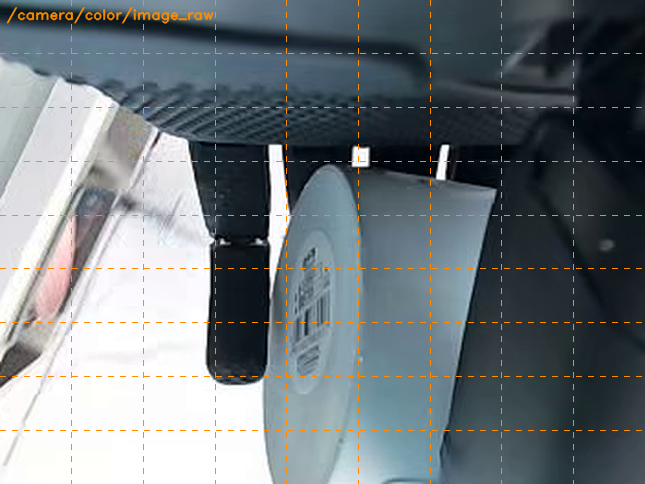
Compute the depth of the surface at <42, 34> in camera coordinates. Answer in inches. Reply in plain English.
Somewhere near 2.2 in.
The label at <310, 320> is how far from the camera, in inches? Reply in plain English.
4.2 in or so.
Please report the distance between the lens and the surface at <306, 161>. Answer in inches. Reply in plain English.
Approximately 5.5 in.
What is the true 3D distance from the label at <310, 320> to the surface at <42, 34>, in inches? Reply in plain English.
Around 2.6 in.
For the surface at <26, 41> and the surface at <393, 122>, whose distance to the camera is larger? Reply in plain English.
It's the surface at <393, 122>.
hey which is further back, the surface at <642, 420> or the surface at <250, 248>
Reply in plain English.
The surface at <250, 248> sits farther back.
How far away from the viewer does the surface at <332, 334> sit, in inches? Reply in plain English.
Estimated at 3.6 in.
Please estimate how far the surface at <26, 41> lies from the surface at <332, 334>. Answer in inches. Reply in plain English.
My estimate is 2.3 in.
